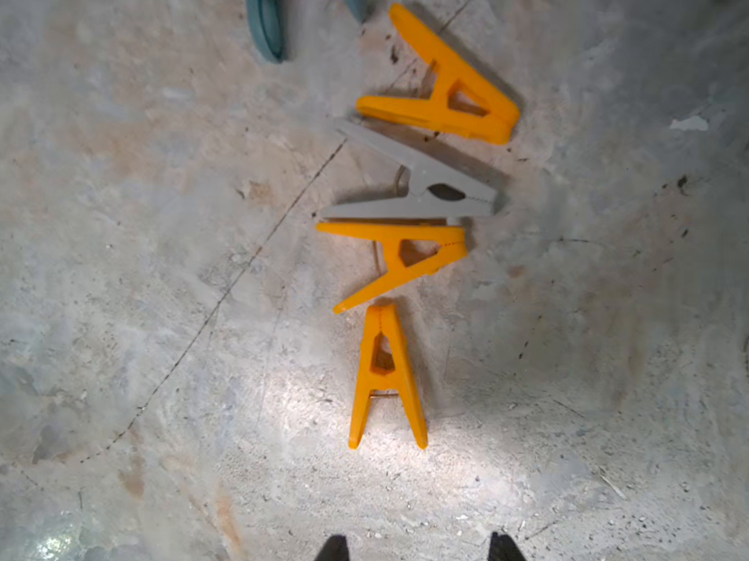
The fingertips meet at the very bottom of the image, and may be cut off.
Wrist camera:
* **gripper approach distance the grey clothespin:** 7.6 centimeters.
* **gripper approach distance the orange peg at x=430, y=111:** 7.6 centimeters.
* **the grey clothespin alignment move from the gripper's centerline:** Right 1.2 centimeters, then up 6.9 centimeters.
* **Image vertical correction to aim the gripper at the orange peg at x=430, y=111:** Up.
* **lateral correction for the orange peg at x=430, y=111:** Right 0.6 centimeters.
